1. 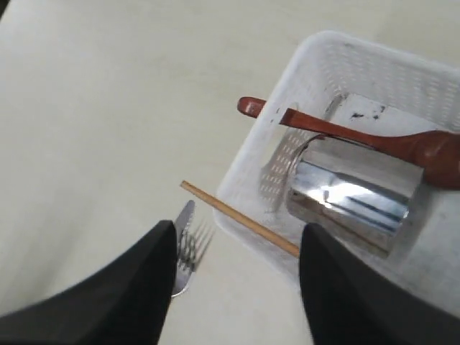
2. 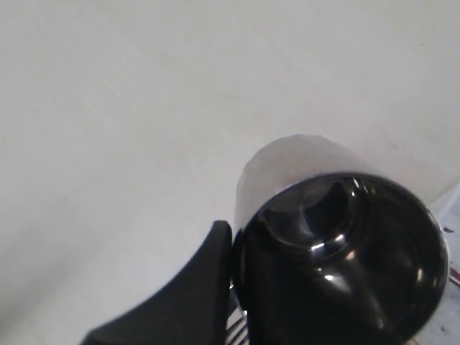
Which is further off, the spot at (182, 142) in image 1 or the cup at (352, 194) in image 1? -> spot at (182, 142) in image 1
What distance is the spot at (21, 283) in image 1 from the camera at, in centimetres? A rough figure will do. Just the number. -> 45
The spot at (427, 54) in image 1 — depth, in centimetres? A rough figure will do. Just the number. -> 28
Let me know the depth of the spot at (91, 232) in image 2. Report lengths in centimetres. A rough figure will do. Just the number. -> 33
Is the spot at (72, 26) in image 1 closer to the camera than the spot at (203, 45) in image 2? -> No
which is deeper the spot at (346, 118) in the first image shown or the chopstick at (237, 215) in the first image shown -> spot at (346, 118) in the first image shown
